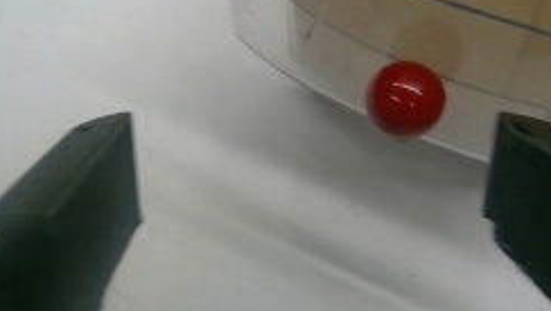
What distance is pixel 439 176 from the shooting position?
0.804 feet

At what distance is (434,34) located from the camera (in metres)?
0.159

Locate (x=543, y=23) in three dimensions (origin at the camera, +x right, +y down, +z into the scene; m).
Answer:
(0.140, -0.069, 0.252)

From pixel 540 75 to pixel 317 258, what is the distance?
0.413 ft

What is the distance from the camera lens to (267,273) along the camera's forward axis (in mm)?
233

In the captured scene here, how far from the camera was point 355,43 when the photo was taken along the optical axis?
183mm

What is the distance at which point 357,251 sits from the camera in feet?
0.769

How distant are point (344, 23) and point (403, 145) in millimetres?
93

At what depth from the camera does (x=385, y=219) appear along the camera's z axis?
9.40 inches

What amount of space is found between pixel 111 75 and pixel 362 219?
0.527 feet

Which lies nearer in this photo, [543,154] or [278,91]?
[543,154]

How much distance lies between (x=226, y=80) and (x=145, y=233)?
9.3cm

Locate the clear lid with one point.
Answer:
[468,14]

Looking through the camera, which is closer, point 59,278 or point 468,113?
point 59,278

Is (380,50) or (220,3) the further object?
(220,3)

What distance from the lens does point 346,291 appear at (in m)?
0.228

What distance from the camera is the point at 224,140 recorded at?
25.9cm

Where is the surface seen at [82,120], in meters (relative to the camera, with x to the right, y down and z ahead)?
(-0.107, -0.019, 0.269)
